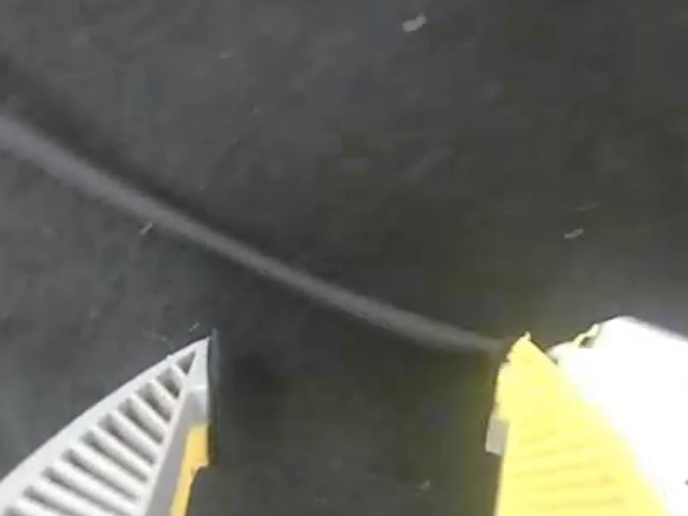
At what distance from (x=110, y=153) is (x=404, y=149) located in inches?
1.95

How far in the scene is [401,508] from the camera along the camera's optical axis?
5.65 inches

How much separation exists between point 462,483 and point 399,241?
4.7cm

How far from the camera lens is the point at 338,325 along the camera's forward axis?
0.136m

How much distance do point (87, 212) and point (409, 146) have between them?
5.6 cm

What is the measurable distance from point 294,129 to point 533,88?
0.042 metres

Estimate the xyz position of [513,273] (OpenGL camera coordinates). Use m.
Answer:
(0.030, -0.003, -0.140)

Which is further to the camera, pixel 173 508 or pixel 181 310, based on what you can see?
pixel 181 310

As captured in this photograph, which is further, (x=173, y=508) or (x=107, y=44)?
(x=107, y=44)

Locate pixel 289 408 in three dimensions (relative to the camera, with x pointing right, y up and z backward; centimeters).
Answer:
(-1.0, -2.7, -13.6)

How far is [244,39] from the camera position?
0.410 ft

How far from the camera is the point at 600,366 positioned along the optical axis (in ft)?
0.462

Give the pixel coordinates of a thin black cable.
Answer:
[112,192]

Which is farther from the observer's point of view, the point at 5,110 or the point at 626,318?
the point at 626,318

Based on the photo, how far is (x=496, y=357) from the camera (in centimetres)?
14.2

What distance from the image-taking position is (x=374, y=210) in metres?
0.134

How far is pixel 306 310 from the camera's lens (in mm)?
134

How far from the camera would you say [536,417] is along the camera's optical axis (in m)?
0.110
